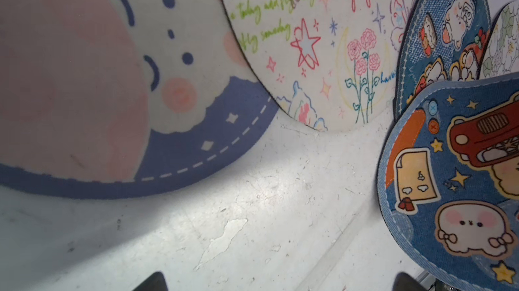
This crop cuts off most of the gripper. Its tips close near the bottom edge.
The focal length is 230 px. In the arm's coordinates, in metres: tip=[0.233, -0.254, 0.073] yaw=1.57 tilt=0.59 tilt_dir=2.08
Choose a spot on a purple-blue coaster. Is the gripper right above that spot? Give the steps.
Purple-blue coaster: at (190, 154)
Spot straight below the gripper: (240, 228)
Offset right in the image ≈ -0.026 m
Offset up in the image ≈ 0.047 m
Image right, in the arm's axes = (cos(yaw), sin(yaw)) = (cos(1.57), sin(1.57)) = (0.001, 1.000)
Image up, in the arm's axes = (-sin(yaw), cos(yaw)) = (-1.000, 0.001)
Move = offset right × image right + offset up × image up = -0.026 × (0.001, 1.000) + 0.047 × (-1.000, 0.001) = (-0.047, -0.026) m
Target = tip + move = (0.233, -0.254) + (-0.047, -0.026) = (0.186, -0.280) m
Distance to move = √((-0.047)² + (-0.026)²) = 0.054 m
Lined up (within 0.02 m)? 0.054 ≥ 0.02, so no
